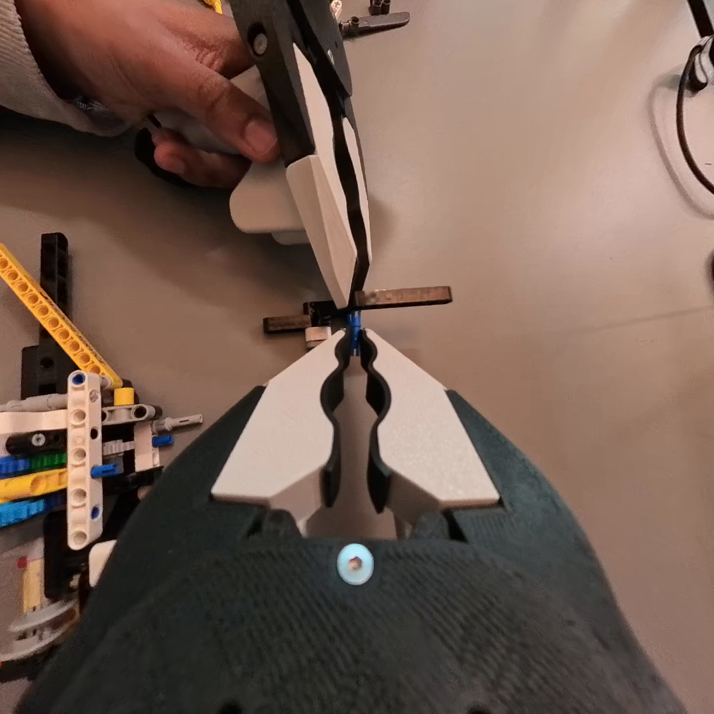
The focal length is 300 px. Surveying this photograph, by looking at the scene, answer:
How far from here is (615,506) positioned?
183mm

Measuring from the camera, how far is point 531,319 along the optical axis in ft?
0.663

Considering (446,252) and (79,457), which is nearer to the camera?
(79,457)

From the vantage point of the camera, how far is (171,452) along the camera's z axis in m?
0.163

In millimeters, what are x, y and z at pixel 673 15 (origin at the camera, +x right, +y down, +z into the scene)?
(292, -315, 276)

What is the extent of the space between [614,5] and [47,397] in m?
0.515

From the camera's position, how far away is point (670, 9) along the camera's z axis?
277 mm

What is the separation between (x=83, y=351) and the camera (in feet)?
0.478

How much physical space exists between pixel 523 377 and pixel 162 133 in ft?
0.807

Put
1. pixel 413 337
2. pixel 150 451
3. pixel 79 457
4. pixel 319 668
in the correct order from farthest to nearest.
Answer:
pixel 413 337 → pixel 150 451 → pixel 79 457 → pixel 319 668

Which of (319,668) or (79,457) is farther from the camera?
(79,457)

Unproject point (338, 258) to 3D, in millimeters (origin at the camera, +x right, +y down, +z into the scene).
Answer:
(-9, -46, 139)

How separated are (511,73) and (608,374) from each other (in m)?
0.249

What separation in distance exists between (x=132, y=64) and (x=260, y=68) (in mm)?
65

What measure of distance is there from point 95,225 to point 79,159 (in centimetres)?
4.8

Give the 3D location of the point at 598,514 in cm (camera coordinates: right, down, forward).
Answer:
(14.6, 9.5, 18.1)

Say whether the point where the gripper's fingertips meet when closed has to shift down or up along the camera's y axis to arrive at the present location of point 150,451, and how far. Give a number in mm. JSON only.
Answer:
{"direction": "down", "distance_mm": 63}

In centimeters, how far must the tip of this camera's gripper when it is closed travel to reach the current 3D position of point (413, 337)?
5.3

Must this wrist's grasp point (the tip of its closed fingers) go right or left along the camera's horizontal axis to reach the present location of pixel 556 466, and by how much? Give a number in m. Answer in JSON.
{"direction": "right", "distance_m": 0.123}

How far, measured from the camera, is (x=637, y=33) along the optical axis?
26.6 cm

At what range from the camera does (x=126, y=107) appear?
0.150m

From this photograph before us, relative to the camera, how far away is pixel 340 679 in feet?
0.127

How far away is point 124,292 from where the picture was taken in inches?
6.96

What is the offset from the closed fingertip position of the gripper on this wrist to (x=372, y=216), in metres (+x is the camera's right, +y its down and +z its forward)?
(0.010, -0.082, 0.052)

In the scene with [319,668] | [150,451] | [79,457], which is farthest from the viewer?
[150,451]

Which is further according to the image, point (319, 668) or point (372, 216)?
point (372, 216)

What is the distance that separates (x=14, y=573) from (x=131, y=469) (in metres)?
0.069
